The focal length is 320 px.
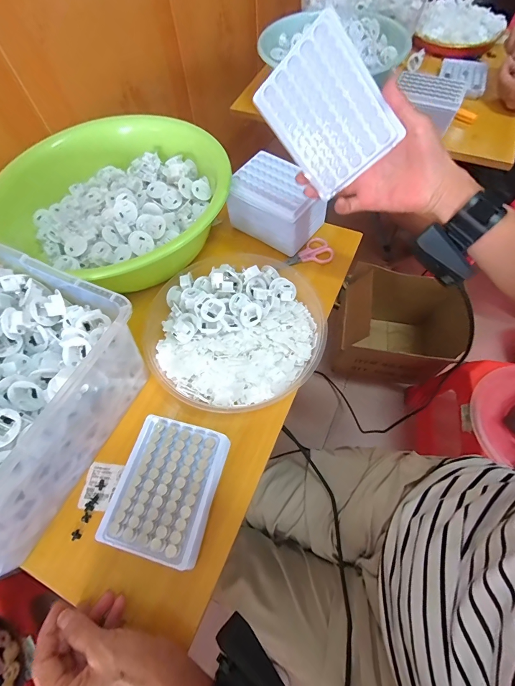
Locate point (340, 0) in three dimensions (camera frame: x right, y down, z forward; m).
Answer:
(0.192, -0.799, 0.737)

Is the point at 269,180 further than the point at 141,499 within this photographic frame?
Yes

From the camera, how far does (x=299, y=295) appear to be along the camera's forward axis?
456mm

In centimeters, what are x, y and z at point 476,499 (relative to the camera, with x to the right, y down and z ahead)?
(22.7, 16.2, 32.8)

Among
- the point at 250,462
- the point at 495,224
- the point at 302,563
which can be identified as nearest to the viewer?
the point at 495,224

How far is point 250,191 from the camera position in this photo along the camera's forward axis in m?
0.46

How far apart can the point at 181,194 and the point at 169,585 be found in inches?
20.79

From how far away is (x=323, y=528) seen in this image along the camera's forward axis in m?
0.44

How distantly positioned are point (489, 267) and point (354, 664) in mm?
456

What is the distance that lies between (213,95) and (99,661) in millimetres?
1419

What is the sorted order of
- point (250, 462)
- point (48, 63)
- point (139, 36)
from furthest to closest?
1. point (139, 36)
2. point (48, 63)
3. point (250, 462)

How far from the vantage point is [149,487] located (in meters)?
0.33

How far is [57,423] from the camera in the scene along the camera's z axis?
296 millimetres

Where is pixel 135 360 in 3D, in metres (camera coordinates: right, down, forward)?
(-0.145, 0.021, 0.375)

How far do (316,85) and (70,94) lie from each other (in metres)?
0.55

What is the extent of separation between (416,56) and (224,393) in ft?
2.98

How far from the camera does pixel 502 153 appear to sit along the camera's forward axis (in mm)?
604

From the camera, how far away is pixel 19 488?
27.6cm

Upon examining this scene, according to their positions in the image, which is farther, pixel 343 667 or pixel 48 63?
pixel 48 63

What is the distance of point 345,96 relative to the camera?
29.8cm

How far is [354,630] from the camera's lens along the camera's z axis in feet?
1.21

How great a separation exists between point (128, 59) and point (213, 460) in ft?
2.81

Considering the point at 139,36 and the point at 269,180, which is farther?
the point at 139,36
